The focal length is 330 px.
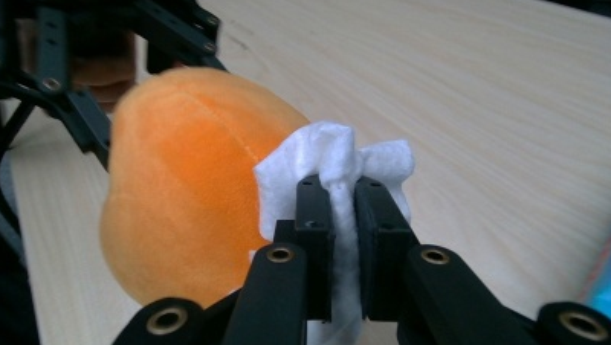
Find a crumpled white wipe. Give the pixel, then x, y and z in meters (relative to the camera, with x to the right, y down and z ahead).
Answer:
(329, 173), at (0.007, 0.000, 0.096)

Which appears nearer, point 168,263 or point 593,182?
point 168,263

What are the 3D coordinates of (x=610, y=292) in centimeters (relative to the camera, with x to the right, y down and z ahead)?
(12.5, 4.9, 13.5)

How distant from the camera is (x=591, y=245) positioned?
201 millimetres

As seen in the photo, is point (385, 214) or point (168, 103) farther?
point (168, 103)

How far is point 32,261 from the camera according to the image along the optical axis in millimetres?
225

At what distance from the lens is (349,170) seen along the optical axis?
3.88 inches

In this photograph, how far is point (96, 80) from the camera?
19.8 cm

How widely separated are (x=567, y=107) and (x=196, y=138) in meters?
0.322

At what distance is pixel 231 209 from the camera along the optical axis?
10.1 centimetres

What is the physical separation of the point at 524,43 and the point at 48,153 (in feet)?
1.611

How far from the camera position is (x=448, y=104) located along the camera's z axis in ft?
0.987

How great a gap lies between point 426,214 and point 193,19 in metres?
0.193

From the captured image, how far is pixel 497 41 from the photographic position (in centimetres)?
36.6

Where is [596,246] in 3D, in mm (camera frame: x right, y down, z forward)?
(177, 45, 200)

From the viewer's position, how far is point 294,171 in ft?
0.320

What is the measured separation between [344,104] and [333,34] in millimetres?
141

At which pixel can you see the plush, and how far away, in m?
[184, 193], 0.119 m

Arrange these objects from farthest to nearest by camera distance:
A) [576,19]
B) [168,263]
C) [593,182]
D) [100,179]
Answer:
[576,19] → [100,179] → [593,182] → [168,263]
